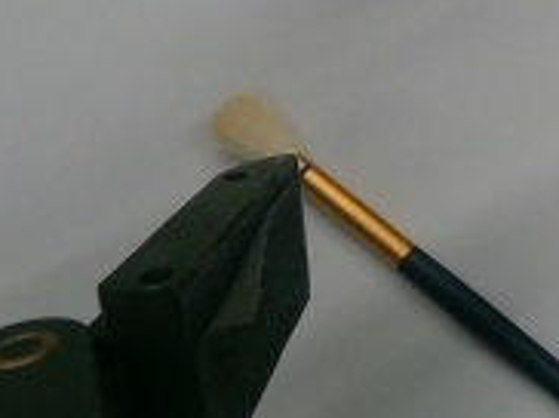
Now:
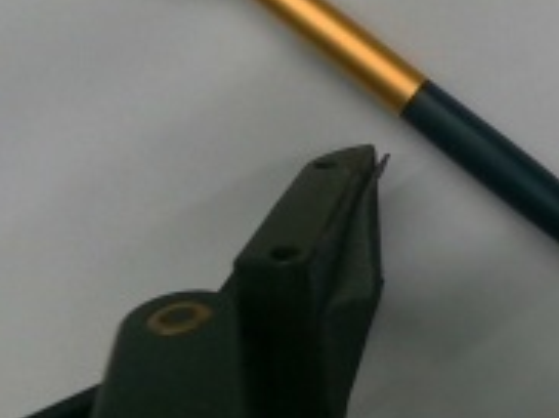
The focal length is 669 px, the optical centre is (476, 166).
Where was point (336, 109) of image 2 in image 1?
[353, 261]
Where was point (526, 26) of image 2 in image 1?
[479, 211]
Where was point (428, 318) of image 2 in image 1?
[411, 408]
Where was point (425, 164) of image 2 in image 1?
[411, 299]
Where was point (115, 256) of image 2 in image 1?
hidden
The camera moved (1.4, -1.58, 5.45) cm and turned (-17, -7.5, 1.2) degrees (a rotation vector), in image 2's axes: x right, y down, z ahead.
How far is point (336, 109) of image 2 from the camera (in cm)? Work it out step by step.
In image 1: (353, 261)
Lens distortion: small
Corrected for the turn = (353, 261) rotated by (17, 7.5, -1.2) degrees = (442, 62)
Parallax in x = 442 - 336 = 106 px
Pixels from centre = 442 - 476 = -34 px
Depth = (focal length * move right - pixels from centre * move ahead) / parallax = (669 * 1.4 - (-34) * 5.45) / 106 = (936.6 - (-185.3)) / 106 = 1121.9 / 106 = 10.6 cm
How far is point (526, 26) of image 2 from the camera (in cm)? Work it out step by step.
In image 1: (479, 211)
Lens distortion: small
Corrected for the turn = (479, 211) rotated by (17, 7.5, -1.2) degrees = (568, 8)
Parallax in x = 568 - 526 = 42 px
Pixels from centre = 568 - 476 = 92 px
Depth = (focal length * move right - pixels from centre * move ahead) / parallax = (669 * 1.4 - 92 * 5.45) / 42 = (936.6 - 501.4) / 42 = 435.2 / 42 = 10.4 cm
